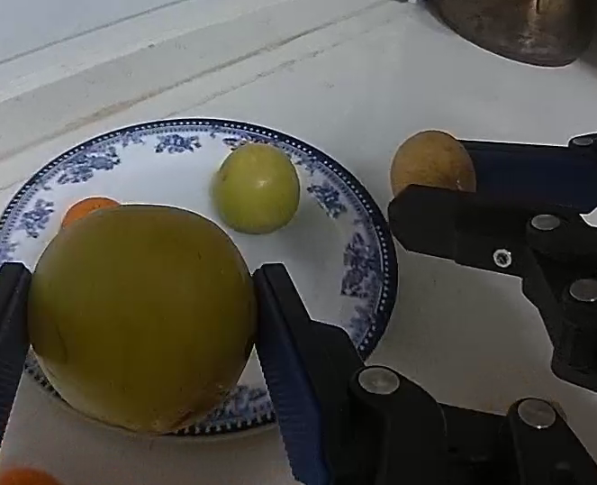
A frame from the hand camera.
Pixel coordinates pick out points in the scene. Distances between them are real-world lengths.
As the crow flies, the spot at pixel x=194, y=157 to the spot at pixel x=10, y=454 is 21.2 centimetres.
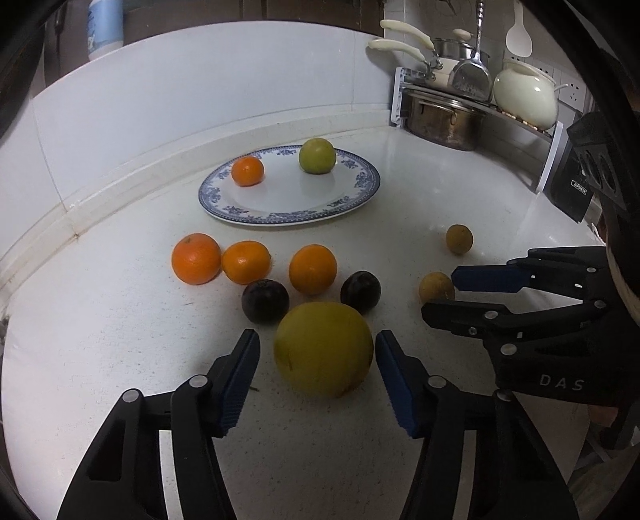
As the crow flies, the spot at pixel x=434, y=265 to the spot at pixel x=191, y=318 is 19.3 centimetres.
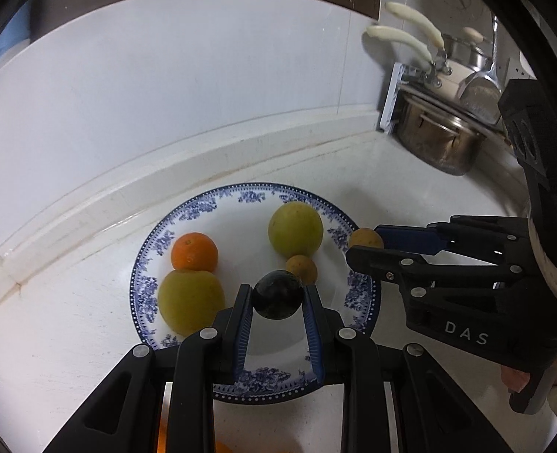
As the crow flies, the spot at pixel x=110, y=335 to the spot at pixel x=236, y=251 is 14.4 centimetres.
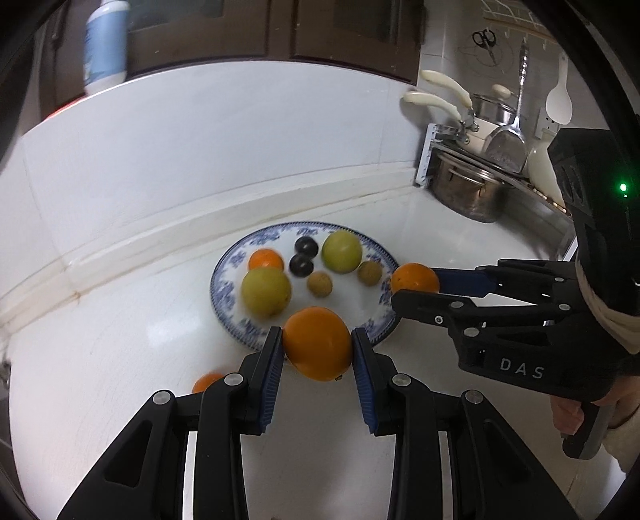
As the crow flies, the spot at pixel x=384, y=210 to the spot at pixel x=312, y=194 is 13.8 centimetres.
